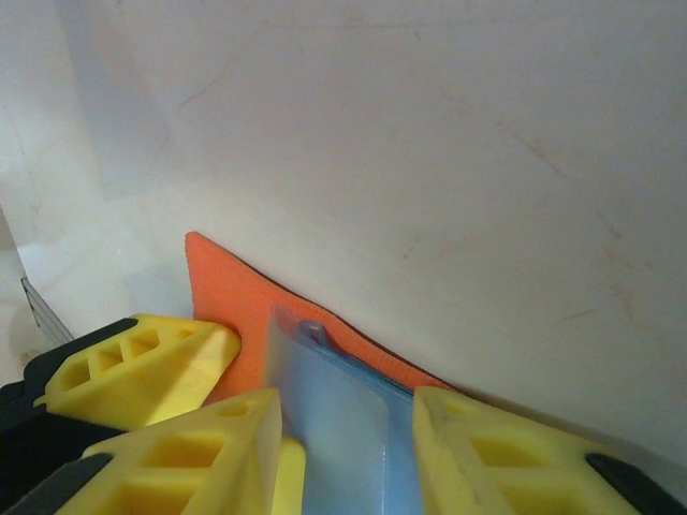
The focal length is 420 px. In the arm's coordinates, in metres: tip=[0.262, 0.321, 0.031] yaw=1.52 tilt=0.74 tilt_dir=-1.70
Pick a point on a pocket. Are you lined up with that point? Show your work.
Pocket: pixel (323, 366)
Going straight down, the gripper lands at: (392, 373)
Error right in the image ~ -0.021 m
Error up in the image ~ -0.007 m
Image right, in the arm's axes = (cos(yaw), sin(yaw)) = (cos(1.52), sin(1.52)) = (0.051, 0.999)
Image up, in the arm's axes = (-sin(yaw), cos(yaw)) = (-0.999, 0.051)
Move = error right * image right + error up * image up = -0.021 * (0.051, 0.999) + (-0.007) * (-0.999, 0.051) = (0.006, -0.021) m
New position = tip + move = (0.262, 0.321) + (0.006, -0.021) = (0.268, 0.300) m
Distance to move = sqrt(0.006**2 + (-0.021)**2) = 0.022 m
Lined up (within 0.02 m)? 0.022 >= 0.02, so no
